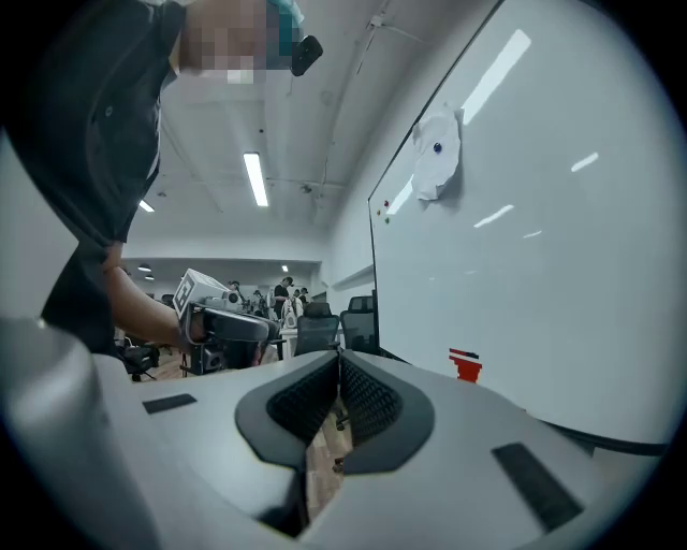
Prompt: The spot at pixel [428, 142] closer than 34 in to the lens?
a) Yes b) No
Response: a) Yes

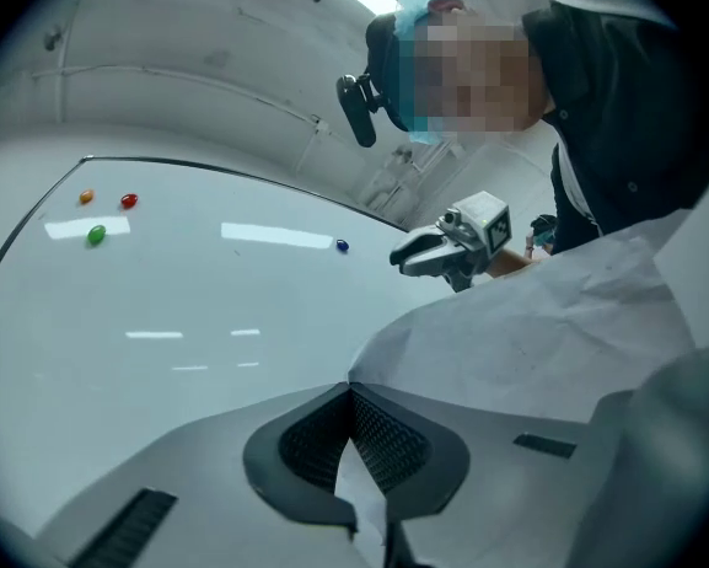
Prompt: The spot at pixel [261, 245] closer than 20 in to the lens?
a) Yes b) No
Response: a) Yes

